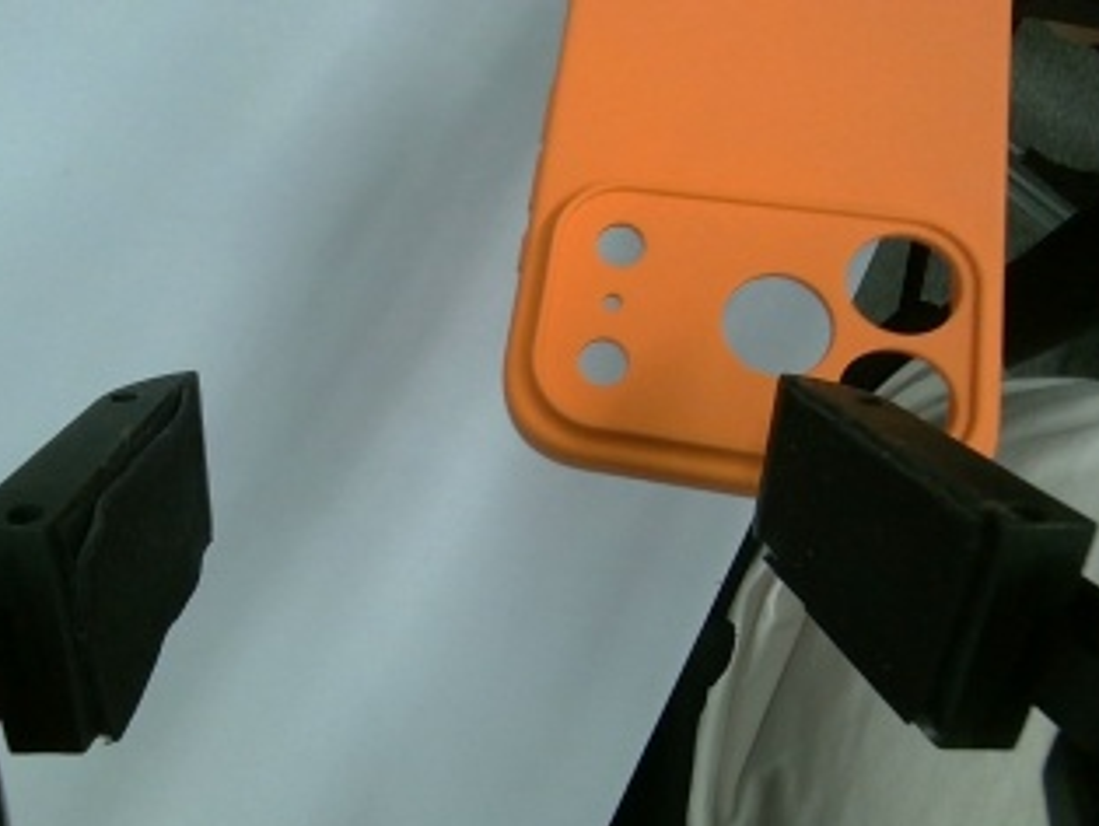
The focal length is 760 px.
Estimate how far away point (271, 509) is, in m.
0.242
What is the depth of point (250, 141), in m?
0.259
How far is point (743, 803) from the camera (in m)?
0.282
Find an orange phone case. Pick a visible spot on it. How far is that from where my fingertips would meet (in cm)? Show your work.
Where the fingertips would meet: pixel (505, 433), depth ≈ 11.2 cm
Orange phone case: pixel (778, 131), depth ≈ 12.4 cm
Forward = object depth - fingertip depth = 12.4 - 11.2 = 1.2 cm
Right of the fingertips ≈ 4.6 cm
Down from the fingertips ≈ -4.9 cm
Distance = √(forward² + right² + down²) = √(1.2² + 4.6² + (-4.9)²) = 6.8 cm
